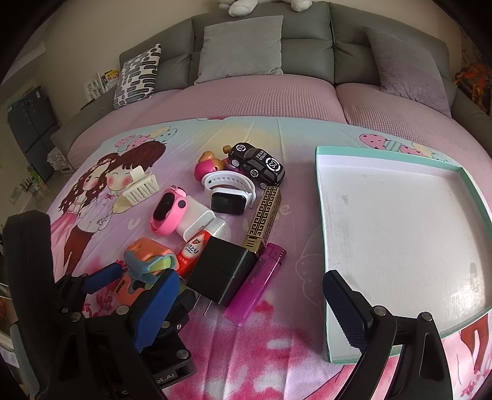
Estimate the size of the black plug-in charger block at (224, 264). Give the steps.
Physical size: about 5.0 cm
Opposite edges: (207, 298), (235, 244)
Size in the image = sqrt((235 - 207)^2 + (298 - 244)^2) = 61 px
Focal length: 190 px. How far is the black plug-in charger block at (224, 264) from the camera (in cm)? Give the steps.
Distance = focal length * physical size / size in the image = 190 * 5.0 / 61 = 15.6 cm
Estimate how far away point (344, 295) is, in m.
0.082
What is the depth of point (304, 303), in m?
0.144
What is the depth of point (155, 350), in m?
0.081
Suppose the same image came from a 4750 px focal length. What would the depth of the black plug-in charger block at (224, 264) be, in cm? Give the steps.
Distance = focal length * physical size / size in the image = 4750 * 5.0 / 61 = 389.3 cm
